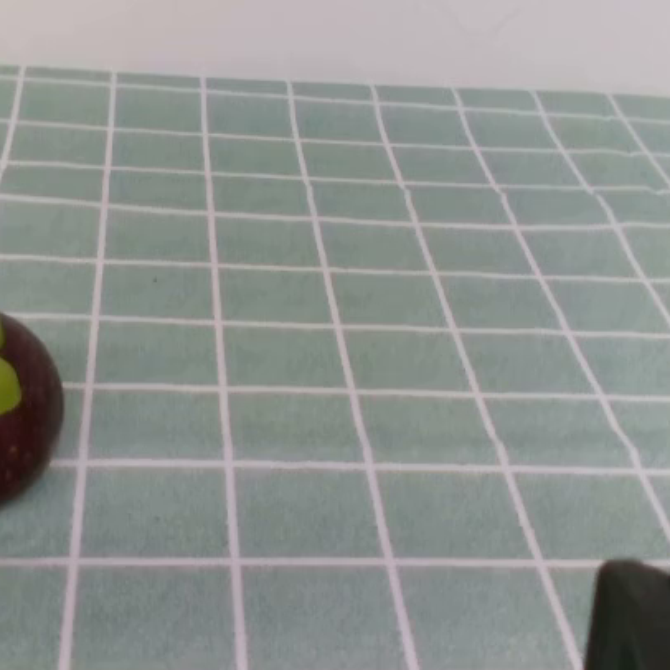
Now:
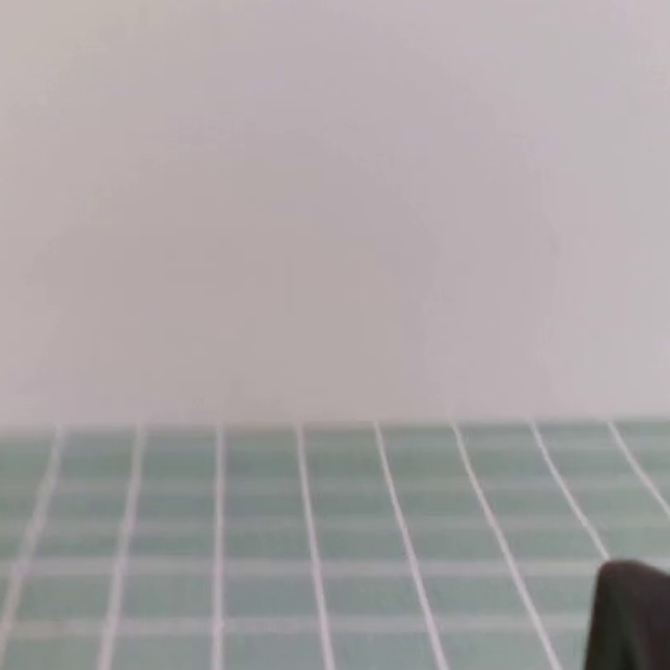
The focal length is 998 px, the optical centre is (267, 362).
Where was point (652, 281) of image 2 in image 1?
out of view
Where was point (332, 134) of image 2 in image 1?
out of view
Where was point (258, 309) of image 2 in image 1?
out of view
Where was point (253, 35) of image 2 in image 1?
out of view
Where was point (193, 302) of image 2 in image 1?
out of view
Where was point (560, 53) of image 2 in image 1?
out of view
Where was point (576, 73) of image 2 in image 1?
out of view
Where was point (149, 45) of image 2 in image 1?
out of view
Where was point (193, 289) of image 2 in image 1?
out of view
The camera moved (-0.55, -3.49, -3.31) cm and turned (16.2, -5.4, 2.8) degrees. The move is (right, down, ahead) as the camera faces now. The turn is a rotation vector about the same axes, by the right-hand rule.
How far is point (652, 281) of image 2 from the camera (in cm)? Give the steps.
Same point in image 1: out of view, so can't triangulate
Estimated depth ≈ 58.8 cm
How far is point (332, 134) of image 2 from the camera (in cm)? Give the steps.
Same point in image 1: out of view, so can't triangulate
Estimated depth ≈ 54.0 cm
